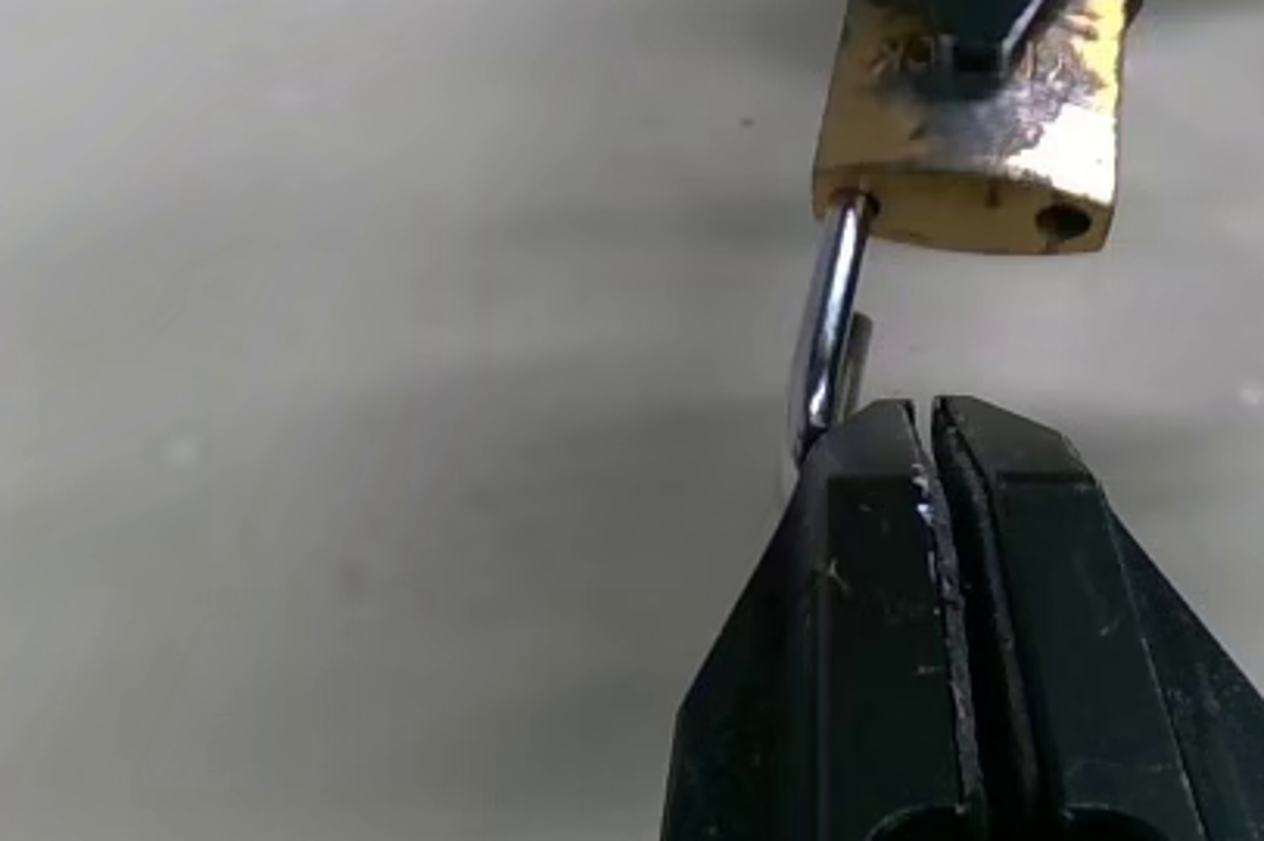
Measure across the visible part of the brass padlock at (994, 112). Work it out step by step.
Real size: about 2.4 cm
Opposite edges: (827, 103), (1119, 119)
Apparent size = sqrt((1119 - 827)^2 + (119 - 103)^2) = 292 px
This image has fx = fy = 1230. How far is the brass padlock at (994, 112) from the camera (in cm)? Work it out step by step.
Depth = focal length * real size / apparent size = 1230 * 2.4 / 292 = 10.1 cm
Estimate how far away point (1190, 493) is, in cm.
20.0
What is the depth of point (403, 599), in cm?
18.2
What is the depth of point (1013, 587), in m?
0.069
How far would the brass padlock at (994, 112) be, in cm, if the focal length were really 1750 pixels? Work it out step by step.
Depth = focal length * real size / apparent size = 1750 * 2.4 / 292 = 14.4 cm
